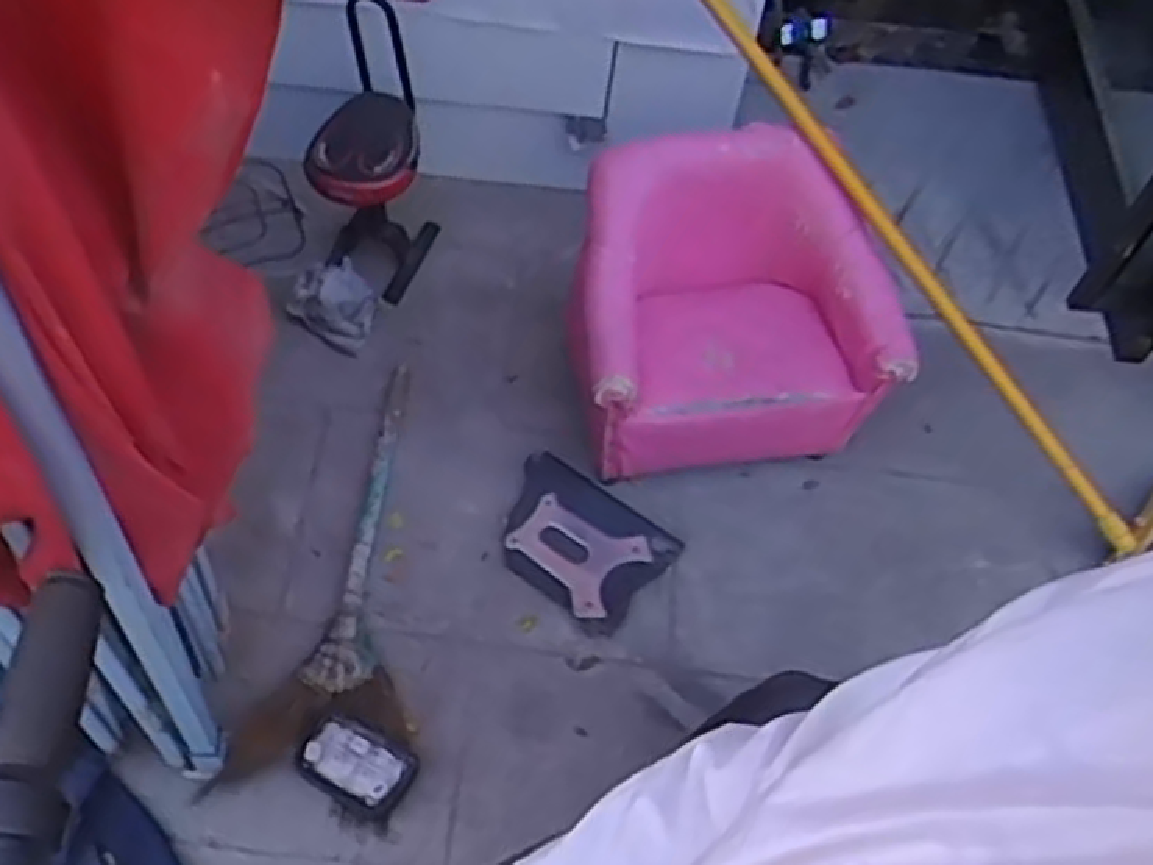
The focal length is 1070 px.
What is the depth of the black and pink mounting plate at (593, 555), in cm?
170.5
